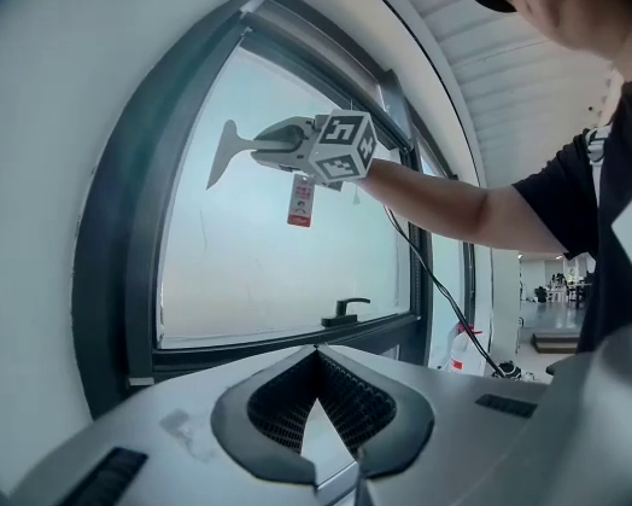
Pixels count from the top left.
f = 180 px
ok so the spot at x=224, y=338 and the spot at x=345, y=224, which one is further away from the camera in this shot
The spot at x=345, y=224.
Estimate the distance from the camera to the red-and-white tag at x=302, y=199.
30.0 cm.
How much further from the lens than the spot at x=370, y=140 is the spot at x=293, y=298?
17.5 cm.
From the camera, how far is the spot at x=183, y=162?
26.7 cm.
